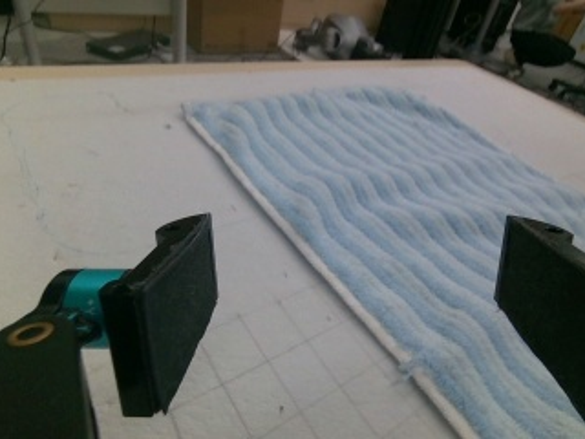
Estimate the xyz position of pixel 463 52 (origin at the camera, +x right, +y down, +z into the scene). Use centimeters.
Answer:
(136.7, -133.7, 307.4)

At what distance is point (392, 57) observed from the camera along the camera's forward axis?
2.364 m

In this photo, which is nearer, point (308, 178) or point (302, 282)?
point (302, 282)

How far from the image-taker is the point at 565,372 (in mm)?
73

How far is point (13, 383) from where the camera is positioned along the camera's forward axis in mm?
52

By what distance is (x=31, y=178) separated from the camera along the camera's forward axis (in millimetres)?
224

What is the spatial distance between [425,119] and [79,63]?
1.942m

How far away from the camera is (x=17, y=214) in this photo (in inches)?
7.94

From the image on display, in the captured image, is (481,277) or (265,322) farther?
(481,277)

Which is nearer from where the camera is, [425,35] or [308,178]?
[308,178]

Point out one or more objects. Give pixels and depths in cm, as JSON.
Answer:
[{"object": "white hem", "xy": [315, 266], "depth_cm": 20.7}]

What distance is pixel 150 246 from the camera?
200 mm

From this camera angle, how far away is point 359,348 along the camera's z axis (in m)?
0.172

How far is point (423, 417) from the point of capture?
15.1 cm

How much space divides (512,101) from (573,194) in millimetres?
249

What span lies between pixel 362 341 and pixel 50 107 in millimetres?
264

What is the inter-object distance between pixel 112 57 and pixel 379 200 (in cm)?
209.3

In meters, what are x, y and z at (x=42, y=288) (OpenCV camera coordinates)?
(-0.104, 0.029, 0.171)
